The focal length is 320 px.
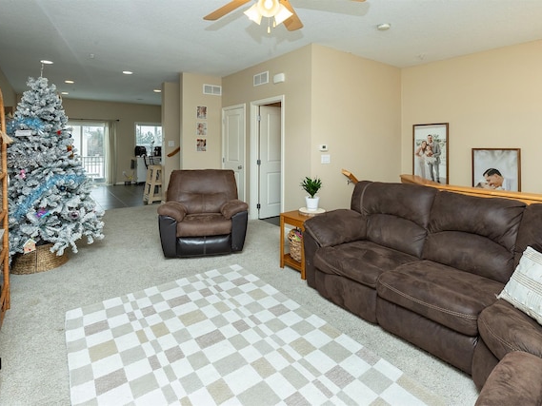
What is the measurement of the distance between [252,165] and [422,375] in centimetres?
431

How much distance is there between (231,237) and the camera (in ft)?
11.9

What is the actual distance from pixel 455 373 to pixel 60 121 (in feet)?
13.0

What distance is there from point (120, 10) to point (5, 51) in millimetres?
2850

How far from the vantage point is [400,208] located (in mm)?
2781

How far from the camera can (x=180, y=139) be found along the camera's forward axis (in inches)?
242

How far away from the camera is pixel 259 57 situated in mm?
4911

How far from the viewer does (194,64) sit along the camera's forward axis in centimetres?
526

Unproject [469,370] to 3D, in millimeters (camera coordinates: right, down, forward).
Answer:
(1040, 881, 1718)

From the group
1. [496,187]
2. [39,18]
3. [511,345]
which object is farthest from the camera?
[496,187]

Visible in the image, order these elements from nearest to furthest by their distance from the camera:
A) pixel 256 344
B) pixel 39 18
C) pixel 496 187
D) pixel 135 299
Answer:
pixel 256 344, pixel 135 299, pixel 39 18, pixel 496 187

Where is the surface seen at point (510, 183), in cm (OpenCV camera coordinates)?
(337, -28, 464)

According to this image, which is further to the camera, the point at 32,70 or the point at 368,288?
the point at 32,70

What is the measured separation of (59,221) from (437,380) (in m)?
3.51

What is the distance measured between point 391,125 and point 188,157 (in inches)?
147

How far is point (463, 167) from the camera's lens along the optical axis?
202 inches

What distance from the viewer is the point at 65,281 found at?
2.93 meters

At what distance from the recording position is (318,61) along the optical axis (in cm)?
439

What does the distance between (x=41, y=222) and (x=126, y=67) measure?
3.64 metres

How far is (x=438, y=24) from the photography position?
3.73m

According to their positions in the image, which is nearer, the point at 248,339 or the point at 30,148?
the point at 248,339

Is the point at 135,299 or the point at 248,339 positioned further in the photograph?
the point at 135,299

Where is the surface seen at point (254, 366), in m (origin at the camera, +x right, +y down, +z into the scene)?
(-0.09, 0.94, 1.83)
